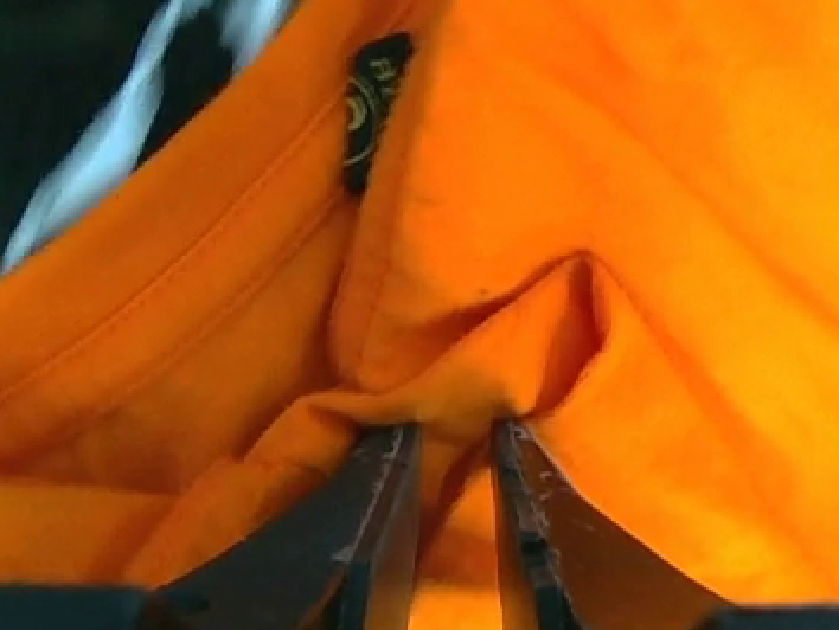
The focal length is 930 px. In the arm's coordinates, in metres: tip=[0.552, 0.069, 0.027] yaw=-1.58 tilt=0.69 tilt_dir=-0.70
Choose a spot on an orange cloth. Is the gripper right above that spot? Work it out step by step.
Orange cloth: pixel (683, 219)
Going straight down, the gripper lands at: (451, 441)
Offset right in the picture ≈ 0.044 m
Offset up in the picture ≈ 0.032 m
Picture right, in the arm's axes = (cos(yaw), sin(yaw)) = (cos(-1.58), sin(-1.58)) = (-0.009, -1.000)
Picture up, in the arm's axes = (-sin(yaw), cos(yaw)) = (1.000, -0.009)
Move = offset right × picture right + offset up × picture up = 0.044 × (-0.009, -1.000) + 0.032 × (1.000, -0.009) = (0.032, -0.044) m
New position = tip + move = (0.552, 0.069) + (0.032, -0.044) = (0.584, 0.025) m
Length of the move = √(0.032² + (-0.044)²) = 0.054 m
Lined up (within 0.02 m)? 0.054 ≥ 0.02, so no
